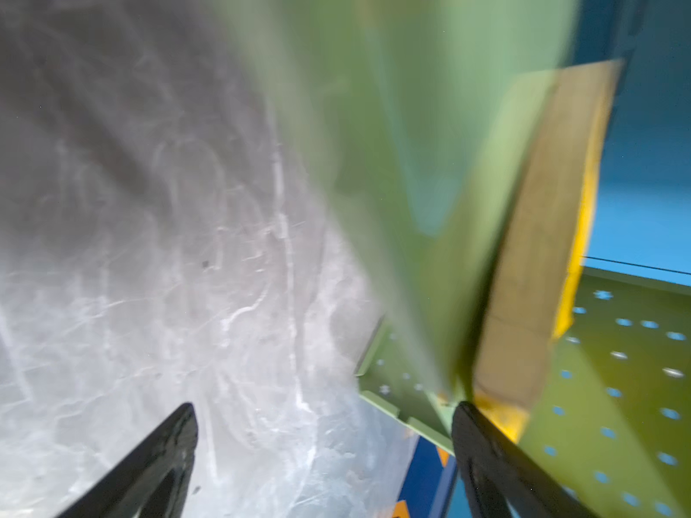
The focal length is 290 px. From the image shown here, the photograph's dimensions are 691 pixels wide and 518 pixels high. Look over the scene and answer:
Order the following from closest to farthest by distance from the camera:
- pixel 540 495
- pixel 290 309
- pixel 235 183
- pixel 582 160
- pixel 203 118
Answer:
pixel 540 495
pixel 582 160
pixel 203 118
pixel 235 183
pixel 290 309

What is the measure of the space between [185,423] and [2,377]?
81 millimetres

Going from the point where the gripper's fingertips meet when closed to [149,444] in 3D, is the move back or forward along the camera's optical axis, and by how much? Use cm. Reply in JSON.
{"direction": "back", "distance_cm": 2.5}

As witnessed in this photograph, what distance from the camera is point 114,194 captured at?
0.113 metres

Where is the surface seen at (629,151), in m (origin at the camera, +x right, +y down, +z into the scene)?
(0.256, -0.091, 0.278)

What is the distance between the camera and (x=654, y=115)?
0.814ft

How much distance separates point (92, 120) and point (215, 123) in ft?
0.166

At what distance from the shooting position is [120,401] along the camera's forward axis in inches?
5.18

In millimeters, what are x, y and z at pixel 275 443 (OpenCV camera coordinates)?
(-56, 137, 230)

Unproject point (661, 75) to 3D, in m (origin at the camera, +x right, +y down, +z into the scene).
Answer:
(0.229, -0.125, 0.225)

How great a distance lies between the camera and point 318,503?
12.10 inches

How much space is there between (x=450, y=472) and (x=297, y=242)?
0.607 meters

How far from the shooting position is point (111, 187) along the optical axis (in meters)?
0.112

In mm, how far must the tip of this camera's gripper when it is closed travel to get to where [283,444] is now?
178

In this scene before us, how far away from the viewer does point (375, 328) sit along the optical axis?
330 millimetres

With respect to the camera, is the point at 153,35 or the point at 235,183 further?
the point at 235,183

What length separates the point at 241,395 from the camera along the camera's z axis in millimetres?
191

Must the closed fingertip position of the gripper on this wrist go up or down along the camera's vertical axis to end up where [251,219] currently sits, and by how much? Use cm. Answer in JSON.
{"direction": "up", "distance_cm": 7.2}

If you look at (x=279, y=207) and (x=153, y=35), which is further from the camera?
(x=279, y=207)

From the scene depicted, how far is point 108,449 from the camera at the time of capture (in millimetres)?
131

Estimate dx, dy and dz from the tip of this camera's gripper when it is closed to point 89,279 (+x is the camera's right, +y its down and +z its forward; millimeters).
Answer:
(-98, -42, 18)

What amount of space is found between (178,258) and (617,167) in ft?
1.264

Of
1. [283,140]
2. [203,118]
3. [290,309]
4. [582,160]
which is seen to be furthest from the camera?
[290,309]

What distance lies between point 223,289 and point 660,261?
1.574ft

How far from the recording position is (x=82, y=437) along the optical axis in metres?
0.122

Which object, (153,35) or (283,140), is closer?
(153,35)

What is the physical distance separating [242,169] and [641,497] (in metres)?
0.324
